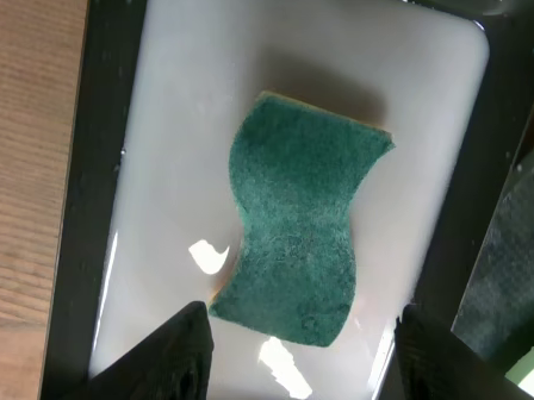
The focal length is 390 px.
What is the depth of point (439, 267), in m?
0.208
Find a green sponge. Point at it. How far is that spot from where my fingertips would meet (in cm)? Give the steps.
Where the fingertips would meet: pixel (300, 323), depth ≈ 9.5 cm
Green sponge: pixel (305, 154), depth ≈ 17.3 cm
Forward = object depth - fingertip depth = 17.3 - 9.5 = 7.8 cm
Right of the fingertips ≈ 0.2 cm
Down from the fingertips ≈ -4.8 cm
Straight-line distance = √(forward² + right² + down²) = √(7.8² + 0.2² + (-4.8)²) = 9.2 cm
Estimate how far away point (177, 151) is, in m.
0.198
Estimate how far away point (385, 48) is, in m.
0.194
